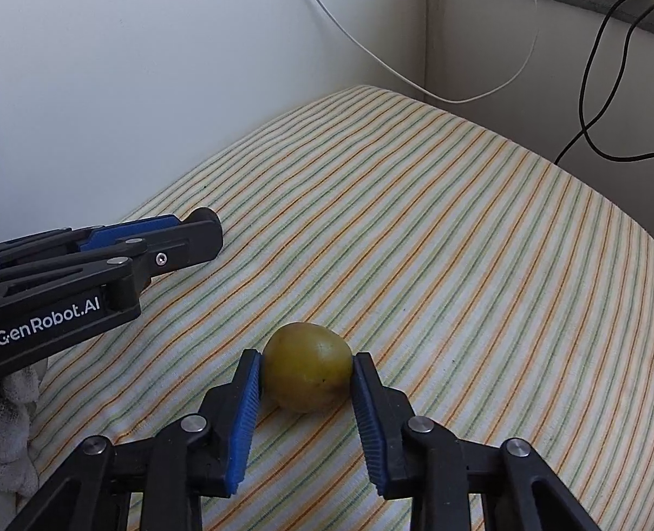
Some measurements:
Q1. the camera and the point at (452, 446) more than 0.1 meters apart?
A1. no

Q2. the camera and the point at (440, 328) more than 0.07 meters apart?
A2. yes

Q3. the camera and the point at (414, 420) more than 0.1 meters apart?
A3. no

Q4. the camera and the point at (392, 438) more than 0.03 meters apart?
A4. yes

Q5. the camera and the point at (157, 425) more than 0.09 meters apart?
A5. yes

Q6. the camera and the point at (396, 123) more than 0.1 meters apart?
A6. yes

Q7. At what distance from the camera does the point at (136, 46) appear? No need to be exact.
A7. approximately 0.14 meters

Q8. Distance, the point at (414, 420) to the point at (157, 425)? No need to be exact.
A8. approximately 0.10 meters

